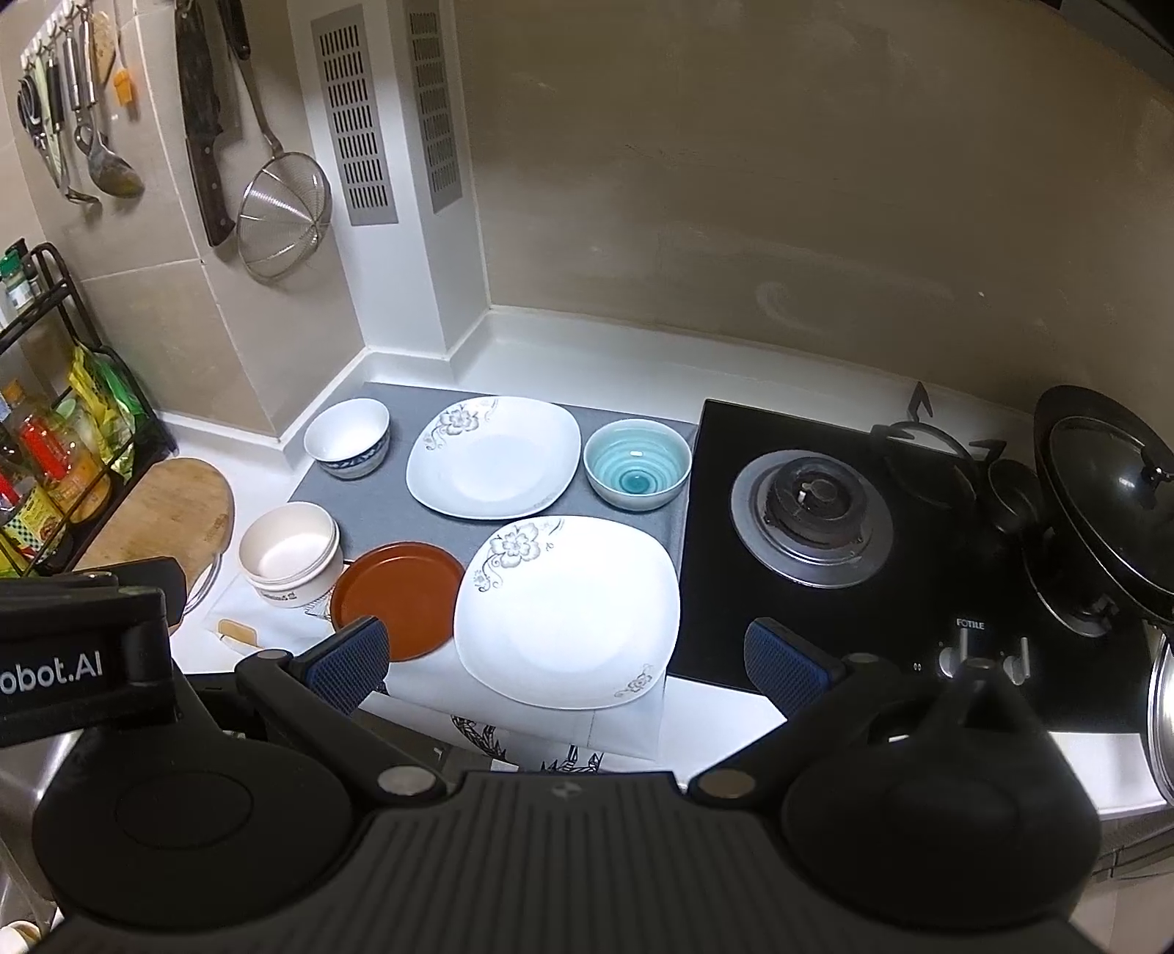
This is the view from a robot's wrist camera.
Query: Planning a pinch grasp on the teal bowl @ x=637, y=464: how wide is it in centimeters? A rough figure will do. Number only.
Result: 12
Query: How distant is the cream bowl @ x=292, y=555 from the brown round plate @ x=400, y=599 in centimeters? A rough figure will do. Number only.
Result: 15
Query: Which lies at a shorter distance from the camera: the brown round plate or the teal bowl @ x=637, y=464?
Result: brown round plate
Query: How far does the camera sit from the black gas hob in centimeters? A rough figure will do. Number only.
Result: 54
